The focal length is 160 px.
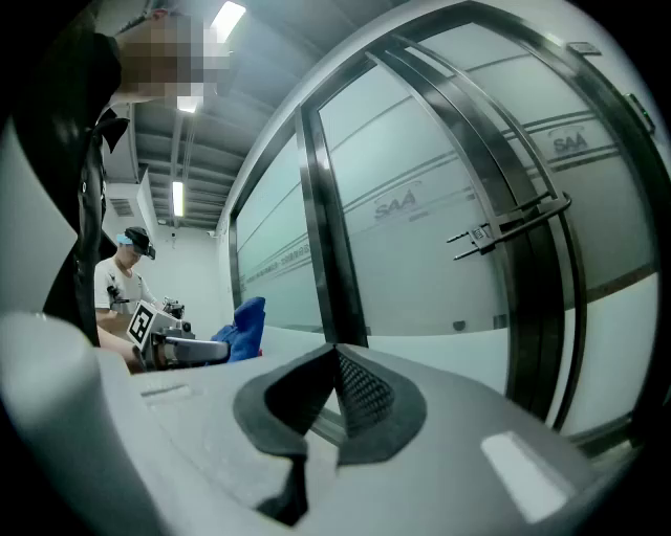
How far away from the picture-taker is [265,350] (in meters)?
1.595

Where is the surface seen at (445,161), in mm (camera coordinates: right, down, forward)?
(402, -399, 458)

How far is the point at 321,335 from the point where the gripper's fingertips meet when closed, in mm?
905

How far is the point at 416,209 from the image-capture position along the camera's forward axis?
21.78 inches

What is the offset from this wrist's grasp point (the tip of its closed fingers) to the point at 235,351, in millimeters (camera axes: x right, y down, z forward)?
(-113, 45, 49)

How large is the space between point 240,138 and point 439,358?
2951mm

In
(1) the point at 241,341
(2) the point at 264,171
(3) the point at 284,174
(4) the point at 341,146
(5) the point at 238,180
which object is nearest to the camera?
(1) the point at 241,341

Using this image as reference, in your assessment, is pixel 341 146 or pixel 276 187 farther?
pixel 276 187

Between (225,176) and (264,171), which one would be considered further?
(225,176)

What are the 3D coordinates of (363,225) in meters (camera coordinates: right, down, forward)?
(0.121, -0.199, 0.718)

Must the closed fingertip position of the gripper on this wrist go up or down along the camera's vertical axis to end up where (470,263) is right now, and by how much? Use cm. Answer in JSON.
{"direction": "up", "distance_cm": 7.0}

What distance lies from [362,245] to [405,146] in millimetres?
489

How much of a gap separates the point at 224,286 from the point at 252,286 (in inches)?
51.74

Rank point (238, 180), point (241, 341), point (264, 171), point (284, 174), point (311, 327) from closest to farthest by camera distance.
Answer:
1. point (241, 341)
2. point (311, 327)
3. point (284, 174)
4. point (264, 171)
5. point (238, 180)

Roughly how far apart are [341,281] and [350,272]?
0.076 meters

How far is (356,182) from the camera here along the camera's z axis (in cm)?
73.0

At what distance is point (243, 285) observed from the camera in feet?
6.644

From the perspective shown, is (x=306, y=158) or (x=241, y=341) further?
(x=306, y=158)

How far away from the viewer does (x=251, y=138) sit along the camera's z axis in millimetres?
1659

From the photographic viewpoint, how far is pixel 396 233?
2.012ft

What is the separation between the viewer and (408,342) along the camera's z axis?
0.580 m

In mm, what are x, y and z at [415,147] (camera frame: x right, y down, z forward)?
(326, -505, 524)

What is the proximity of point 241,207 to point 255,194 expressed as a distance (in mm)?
615

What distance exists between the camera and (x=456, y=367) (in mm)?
445

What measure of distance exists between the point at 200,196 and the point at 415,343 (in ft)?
12.297

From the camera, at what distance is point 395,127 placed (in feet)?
1.858

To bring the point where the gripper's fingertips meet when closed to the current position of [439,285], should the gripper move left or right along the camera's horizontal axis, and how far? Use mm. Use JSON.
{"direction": "right", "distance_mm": 373}
